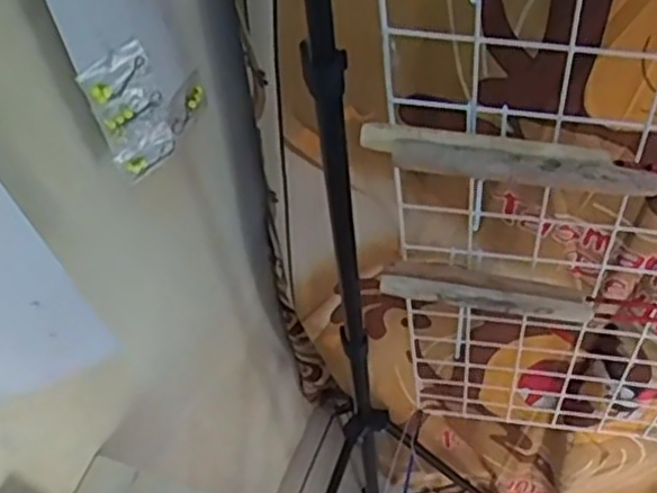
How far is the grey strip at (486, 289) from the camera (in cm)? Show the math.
Edges: (380, 275), (594, 306)
True size ≈ 19.4 cm
Size in pixels = √((594 − 380)² + (306 − 275)²) = 216 px
Focal length ≈ 790 px
Distance from the camera = focal length × true size / size in pixels = 790 × 19.4 / 216 = 71.0 cm
